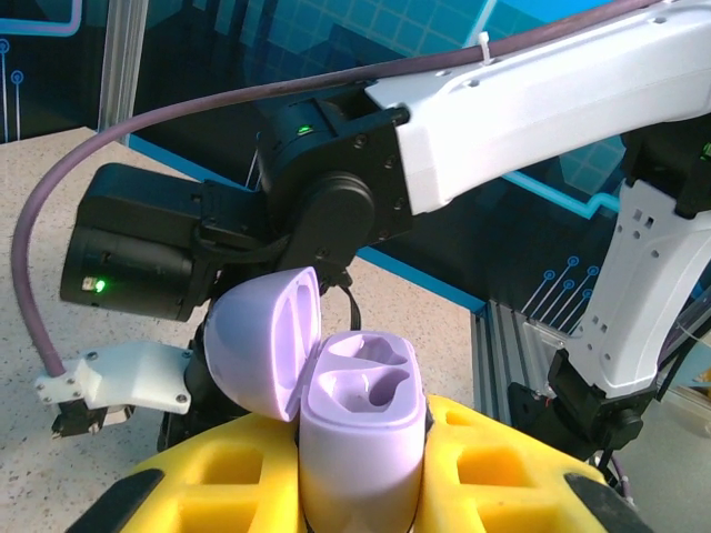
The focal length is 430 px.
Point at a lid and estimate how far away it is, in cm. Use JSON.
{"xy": [262, 328], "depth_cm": 6.8}
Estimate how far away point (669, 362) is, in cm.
67.8
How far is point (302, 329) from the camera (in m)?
0.081
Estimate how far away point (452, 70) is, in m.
0.205
